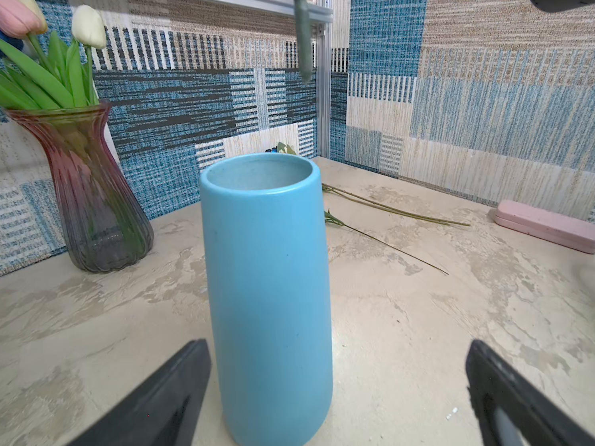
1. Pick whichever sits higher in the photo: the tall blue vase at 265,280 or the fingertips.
the tall blue vase at 265,280
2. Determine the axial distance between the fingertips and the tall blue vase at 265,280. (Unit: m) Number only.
0.058
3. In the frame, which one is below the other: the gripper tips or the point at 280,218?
the gripper tips
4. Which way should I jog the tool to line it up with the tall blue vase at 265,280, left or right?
left
